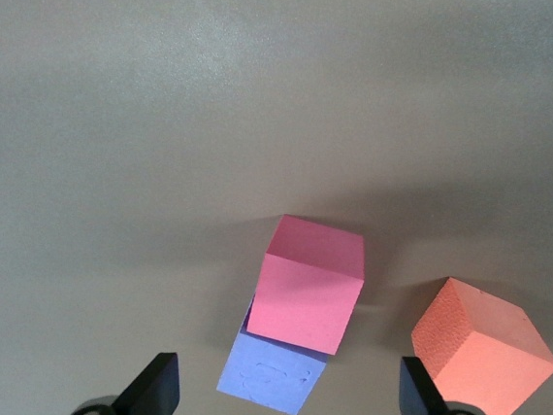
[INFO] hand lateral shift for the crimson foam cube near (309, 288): 8 millimeters to the right
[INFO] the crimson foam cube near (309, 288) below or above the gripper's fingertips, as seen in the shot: above
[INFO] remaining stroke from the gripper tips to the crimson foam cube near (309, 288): 60 millimeters
